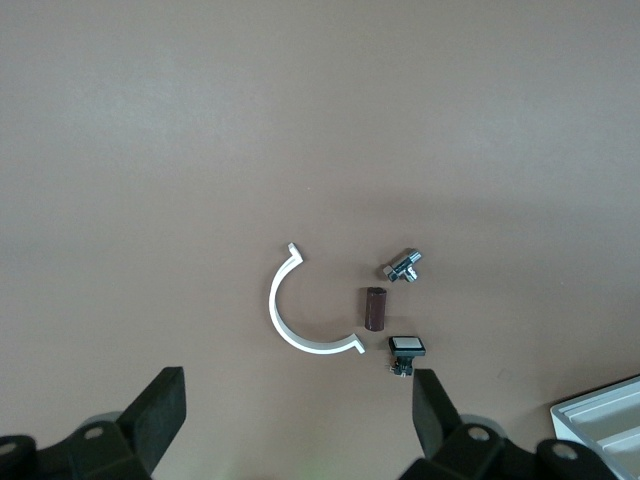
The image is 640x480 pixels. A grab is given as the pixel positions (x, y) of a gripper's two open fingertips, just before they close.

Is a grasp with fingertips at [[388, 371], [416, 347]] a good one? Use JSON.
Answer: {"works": false, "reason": "finger_hits_object"}

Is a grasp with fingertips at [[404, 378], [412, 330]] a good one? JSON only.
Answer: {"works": true}

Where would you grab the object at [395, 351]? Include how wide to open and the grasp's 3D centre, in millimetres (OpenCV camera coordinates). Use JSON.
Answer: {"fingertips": [[399, 377], [407, 331]], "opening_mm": 81, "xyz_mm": [127, 175, 611]}

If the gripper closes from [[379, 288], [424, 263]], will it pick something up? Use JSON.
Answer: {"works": false, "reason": "blocked"}

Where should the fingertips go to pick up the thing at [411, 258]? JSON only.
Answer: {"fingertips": [[395, 252], [414, 284]]}

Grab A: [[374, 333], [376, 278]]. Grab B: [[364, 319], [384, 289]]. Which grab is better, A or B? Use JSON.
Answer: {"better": "A", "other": "finger_hits_object"}

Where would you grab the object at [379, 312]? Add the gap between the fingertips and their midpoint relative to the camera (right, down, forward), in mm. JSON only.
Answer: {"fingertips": [[358, 306], [389, 307]], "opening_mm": 47, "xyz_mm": [77, 95, 591]}

